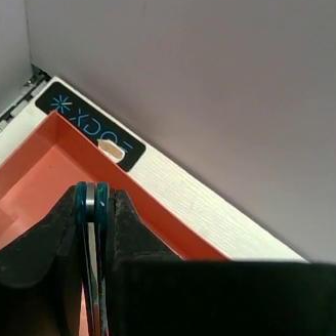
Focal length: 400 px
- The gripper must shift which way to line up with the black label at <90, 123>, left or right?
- left
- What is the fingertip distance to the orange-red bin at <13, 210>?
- roughly 8.3 inches
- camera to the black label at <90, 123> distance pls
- roughly 15.2 inches
